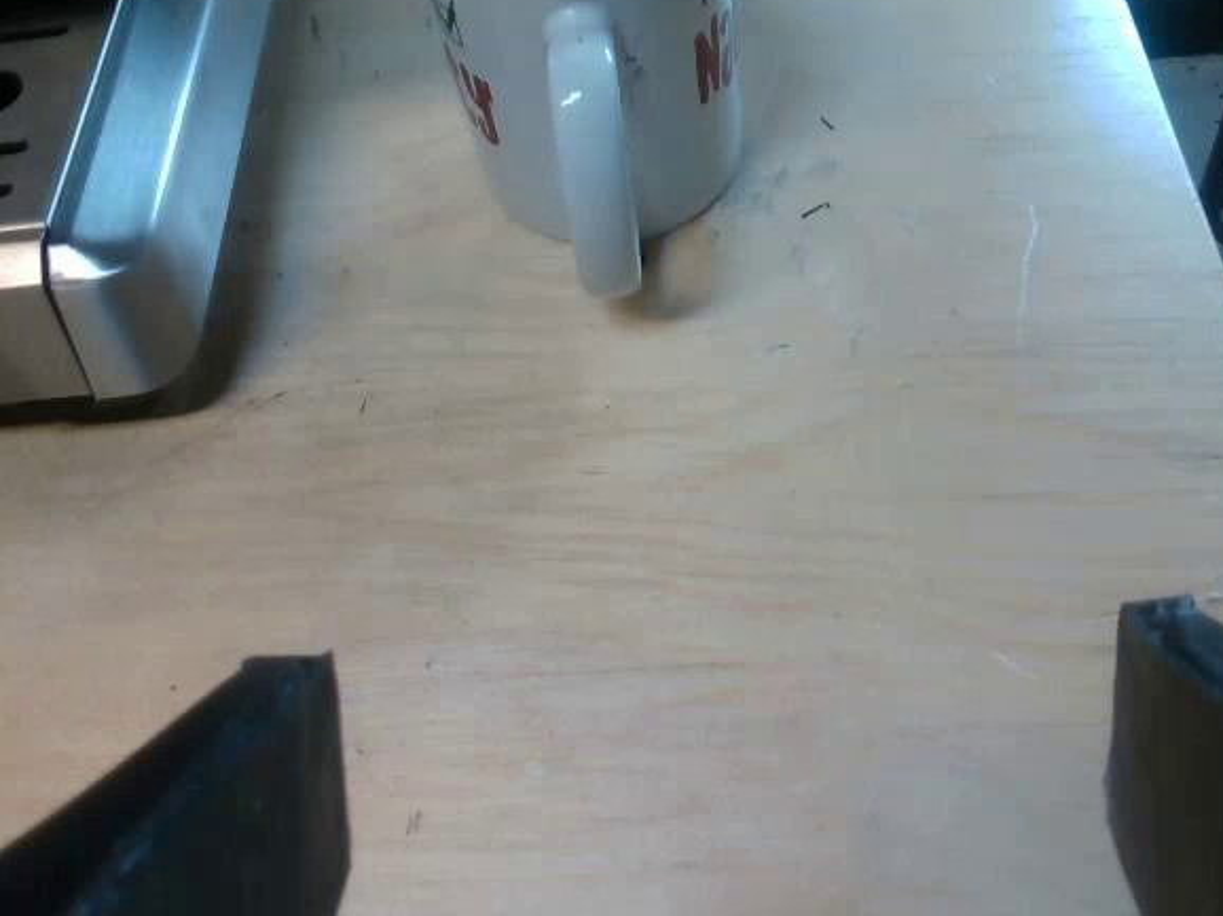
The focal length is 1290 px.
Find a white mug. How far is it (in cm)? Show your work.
Pixel: (635, 49)
Opposite edges: (462, 102), (738, 80)
Apparent span = √((738 - 462)² + (102 - 80)²) = 277 px
Physical span ≈ 7.6 cm
Distance = focal length × physical span / apparent span = 1290 × 7.6 / 277 = 35.4 cm
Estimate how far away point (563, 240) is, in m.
0.380
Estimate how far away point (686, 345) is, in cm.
35.5
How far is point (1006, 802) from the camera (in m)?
0.276
